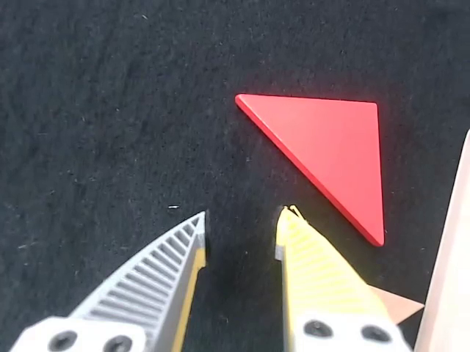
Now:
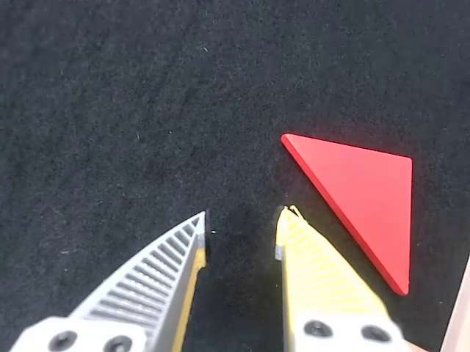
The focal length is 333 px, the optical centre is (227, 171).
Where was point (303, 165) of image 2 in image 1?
[262, 126]
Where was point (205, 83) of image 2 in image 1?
[148, 52]
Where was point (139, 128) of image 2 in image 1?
[84, 110]
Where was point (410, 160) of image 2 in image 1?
[375, 105]
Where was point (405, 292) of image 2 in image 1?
[381, 244]
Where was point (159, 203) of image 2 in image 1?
[115, 185]
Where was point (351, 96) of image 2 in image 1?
[307, 46]
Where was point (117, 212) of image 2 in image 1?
[72, 199]
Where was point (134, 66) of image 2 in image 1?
[70, 45]
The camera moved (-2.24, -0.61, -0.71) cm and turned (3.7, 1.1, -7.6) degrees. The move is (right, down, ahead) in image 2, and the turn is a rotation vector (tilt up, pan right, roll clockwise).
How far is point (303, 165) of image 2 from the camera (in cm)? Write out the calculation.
In image 1: (262, 126)
Lens distortion: small
Corrected for the turn = (262, 126) rotated by (-3.7, -1.1, 7.6) degrees = (260, 152)
Disparity in x = 260 - 303 = -43 px
Pixels from centre = 260 - 227 = 33 px
Depth = (focal length * move right - pixels from centre * move ahead) / disparity = (333 * (-2.24) - 33 * (-0.71)) / (-43) = (-745.92 - (-23.43)) / (-43) = -722.49 / (-43) = 16.8 cm
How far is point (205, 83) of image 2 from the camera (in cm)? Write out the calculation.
In image 1: (148, 52)
Lens distortion: small
Corrected for the turn = (148, 52) rotated by (-3.7, -1.1, 7.6) degrees = (158, 66)
Disparity in x = 158 - 205 = -47 px
Pixels from centre = 158 - 227 = -69 px
Depth = (focal length * move right - pixels from centre * move ahead) / disparity = (333 * (-2.24) - (-69) * (-0.71)) / (-47) = (-745.92 - 48.99) / (-47) = -794.91 / (-47) = 16.9 cm
